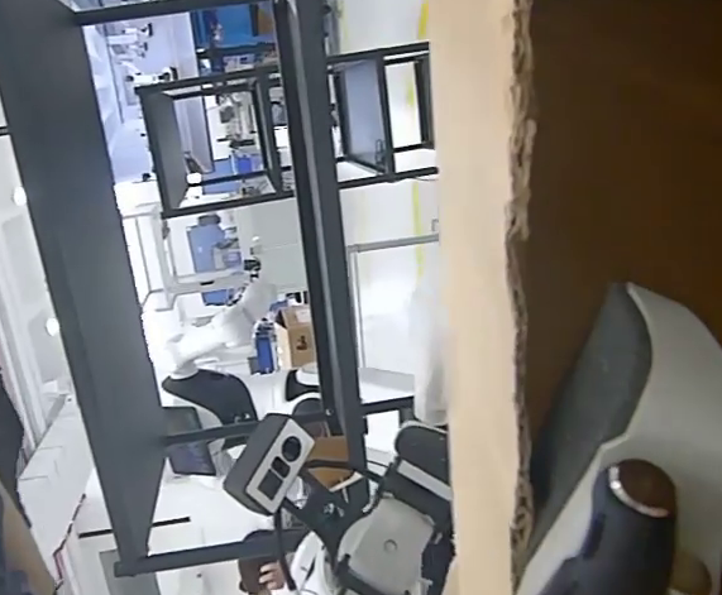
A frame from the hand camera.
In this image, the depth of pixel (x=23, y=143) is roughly 64.7 centimeters.
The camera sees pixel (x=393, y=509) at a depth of 37.5 centimeters.
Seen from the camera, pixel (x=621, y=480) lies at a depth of 7.8 centimeters.
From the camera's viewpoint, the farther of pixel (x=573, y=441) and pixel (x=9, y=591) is pixel (x=573, y=441).
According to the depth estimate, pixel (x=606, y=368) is 9.6 centimeters from the camera.
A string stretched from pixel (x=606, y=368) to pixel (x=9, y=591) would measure 8.5 centimeters.
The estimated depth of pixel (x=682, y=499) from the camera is 8.1 centimeters.
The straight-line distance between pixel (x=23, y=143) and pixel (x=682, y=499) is 72.8 centimeters.
